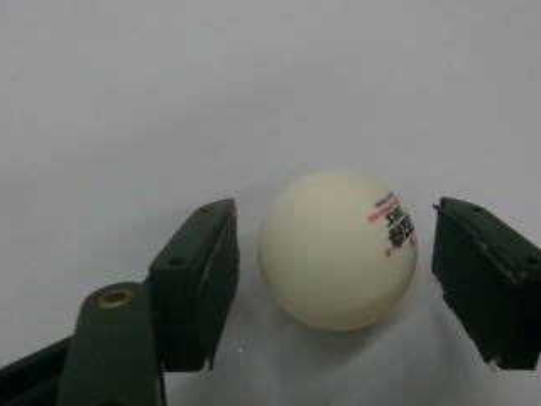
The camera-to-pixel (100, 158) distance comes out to thirteen centimetres.
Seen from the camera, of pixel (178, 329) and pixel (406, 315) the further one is pixel (406, 315).
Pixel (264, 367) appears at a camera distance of ten centimetres.
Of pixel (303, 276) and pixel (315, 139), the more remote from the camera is pixel (315, 139).
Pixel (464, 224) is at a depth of eight centimetres.
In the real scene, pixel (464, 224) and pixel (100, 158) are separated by twelve centimetres, point to point.
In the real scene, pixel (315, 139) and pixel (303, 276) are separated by seven centimetres, point to point.
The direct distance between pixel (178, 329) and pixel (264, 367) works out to four centimetres.
